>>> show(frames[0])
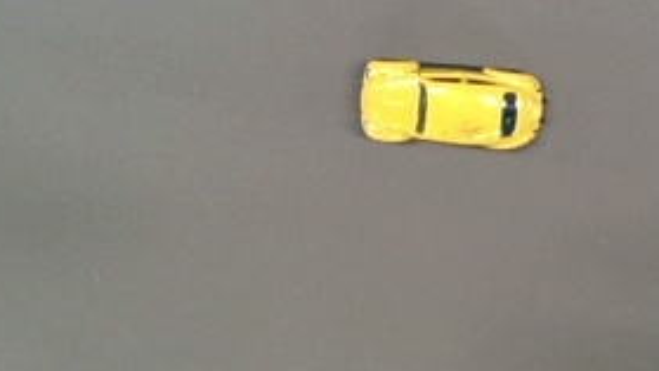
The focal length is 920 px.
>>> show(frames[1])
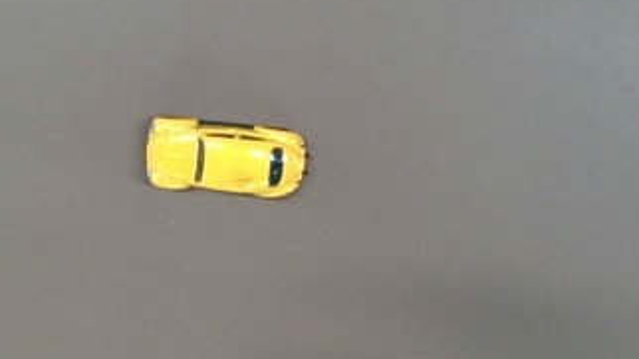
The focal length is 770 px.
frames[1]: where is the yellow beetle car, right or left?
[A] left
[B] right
[A] left

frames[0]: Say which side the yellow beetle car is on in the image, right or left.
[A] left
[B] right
[B] right

